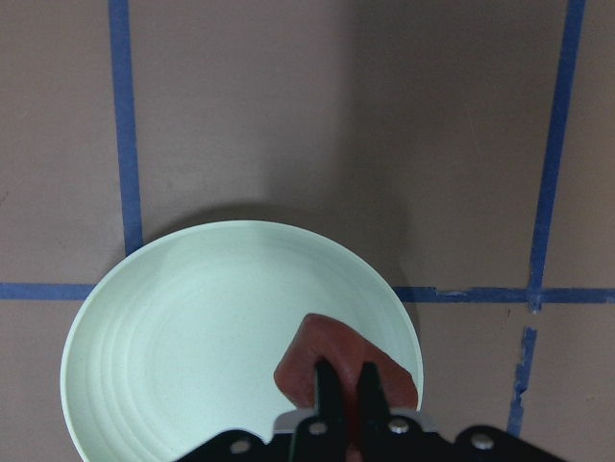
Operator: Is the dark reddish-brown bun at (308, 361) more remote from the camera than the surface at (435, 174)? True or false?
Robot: False
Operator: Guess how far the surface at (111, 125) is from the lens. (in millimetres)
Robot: 237 millimetres
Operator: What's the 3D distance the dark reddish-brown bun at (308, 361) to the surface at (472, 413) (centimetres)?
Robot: 18.6 centimetres
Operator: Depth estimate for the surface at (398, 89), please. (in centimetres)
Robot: 24.3 centimetres
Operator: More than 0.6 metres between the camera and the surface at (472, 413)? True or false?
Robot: False
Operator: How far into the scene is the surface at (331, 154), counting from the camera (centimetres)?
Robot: 24.8 centimetres
